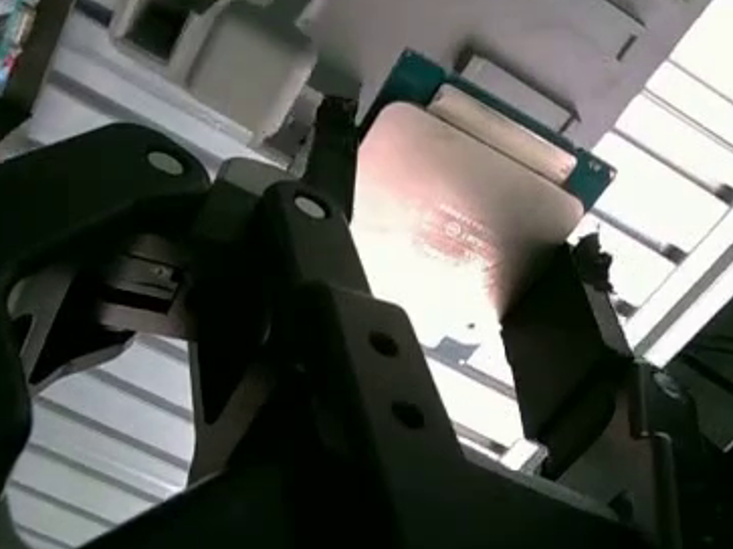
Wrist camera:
which farther the surface at <419, 445> vs the surface at <683, 221>: The surface at <683, 221>
less depth (the surface at <313, 158> vs the surface at <394, 356>): The surface at <394, 356>
farthest of the surface at <554, 269> and the surface at <580, 438>: The surface at <554, 269>
the surface at <580, 438> distance from the surface at <554, 269>: 1.5 inches
the surface at <378, 176> depth estimate: 5.7 inches
